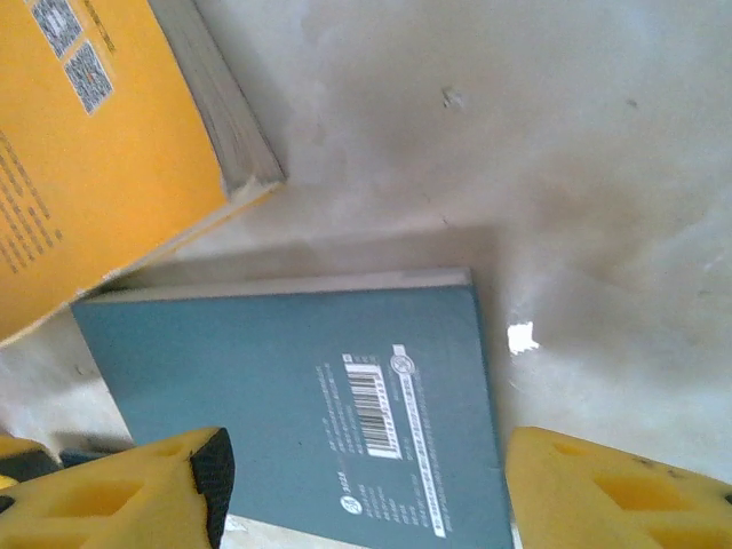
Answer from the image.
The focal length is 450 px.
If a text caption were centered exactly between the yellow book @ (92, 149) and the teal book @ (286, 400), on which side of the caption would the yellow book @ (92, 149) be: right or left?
left
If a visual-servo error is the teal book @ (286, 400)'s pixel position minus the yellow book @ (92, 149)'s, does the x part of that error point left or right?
right
